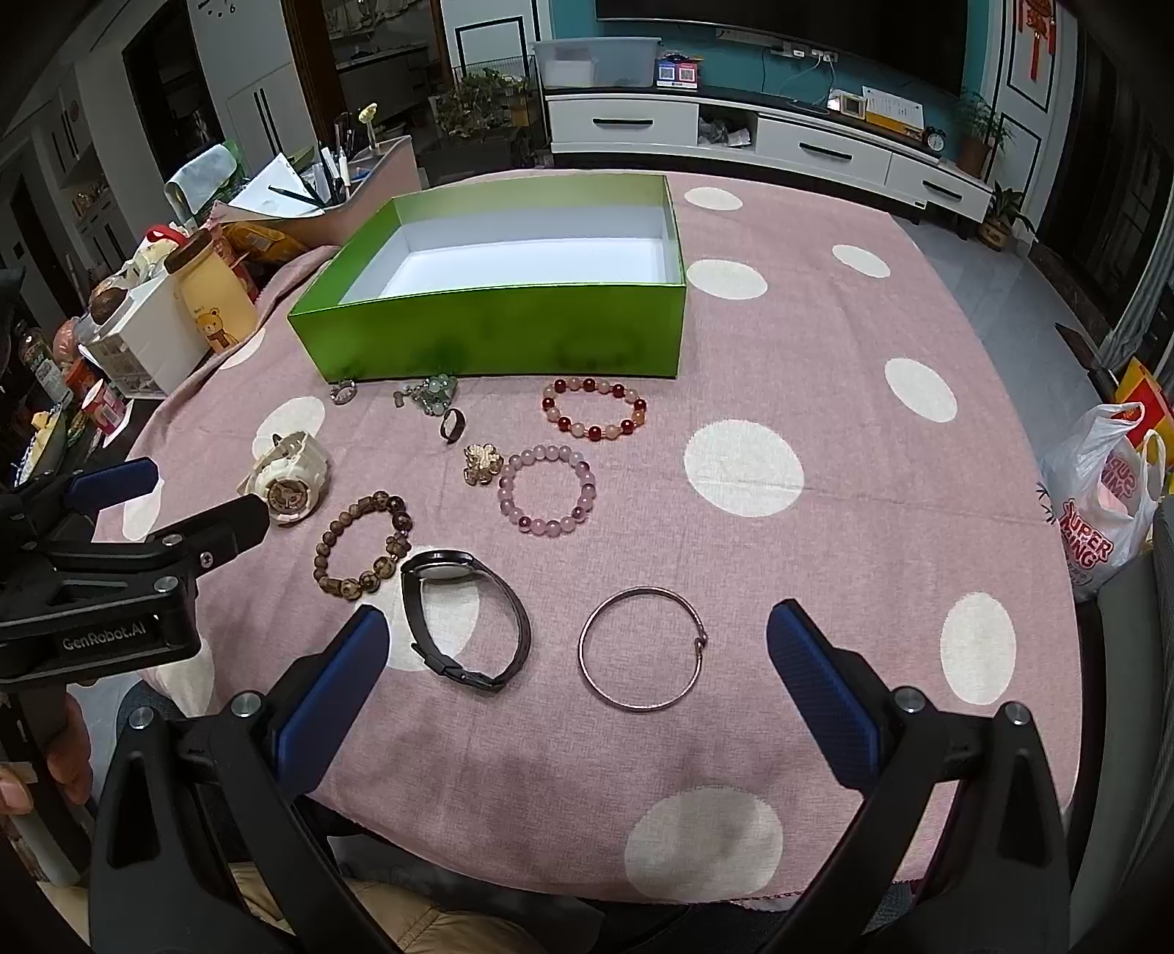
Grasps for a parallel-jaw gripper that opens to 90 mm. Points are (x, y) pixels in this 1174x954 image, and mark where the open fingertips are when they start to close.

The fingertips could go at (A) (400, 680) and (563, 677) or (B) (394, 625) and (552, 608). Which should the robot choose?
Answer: B

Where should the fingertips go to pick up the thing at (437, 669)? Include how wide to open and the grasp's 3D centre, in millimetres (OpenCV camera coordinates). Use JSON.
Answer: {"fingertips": [[420, 686], [520, 569]], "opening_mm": 77, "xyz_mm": [-53, 72, 204]}

